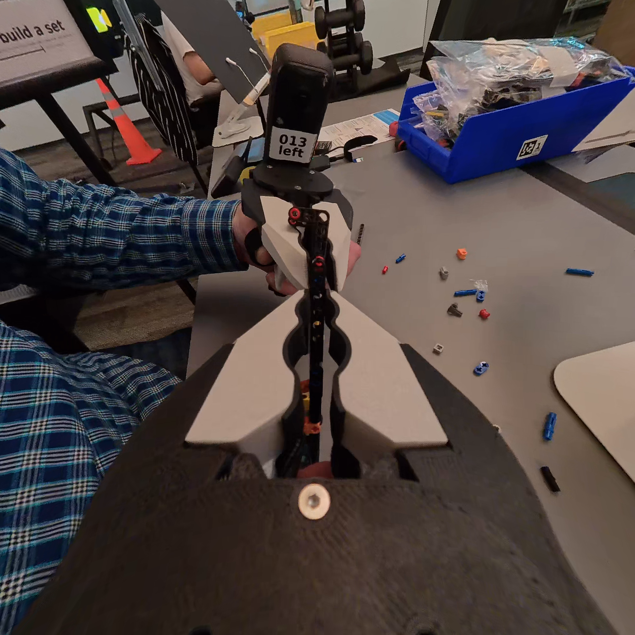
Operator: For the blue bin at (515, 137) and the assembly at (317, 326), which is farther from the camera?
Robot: the blue bin
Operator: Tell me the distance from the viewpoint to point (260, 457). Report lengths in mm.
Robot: 68 mm
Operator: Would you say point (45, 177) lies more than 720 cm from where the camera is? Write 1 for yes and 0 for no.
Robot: 0
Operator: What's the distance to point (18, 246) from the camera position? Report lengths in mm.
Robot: 250 mm
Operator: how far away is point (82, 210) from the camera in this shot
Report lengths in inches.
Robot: 11.1 in
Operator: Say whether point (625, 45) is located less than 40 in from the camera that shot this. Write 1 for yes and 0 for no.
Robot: 0
